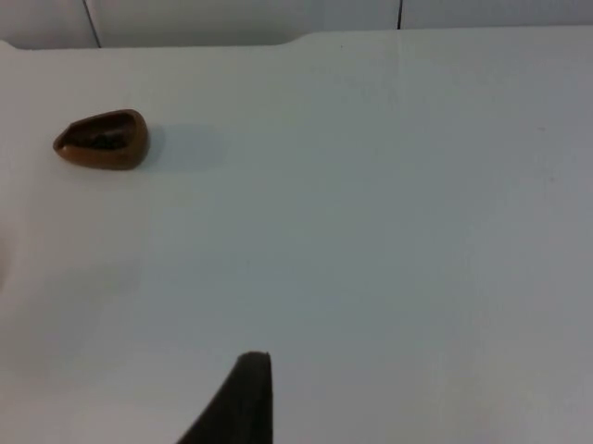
is the surface at (47, 284) more distant from the lens than the surface at (338, 378)
Yes
Next: the surface at (182, 319) or the surface at (422, 134), which is closer to the camera?
surface at (182, 319)
What is the direct line distance between the surface at (338, 378) and the surface at (182, 319), in cm?
13.5
Please report the distance between the lens and the surface at (133, 292). I need it in cm.
47.9
Estimate depth: the surface at (470, 175). I need it in cm.
55.0
distance camera the surface at (26, 308)
I need it in cm.
47.4
Between the surface at (26, 308) and the surface at (47, 284), how far is it, in cm?
2.7
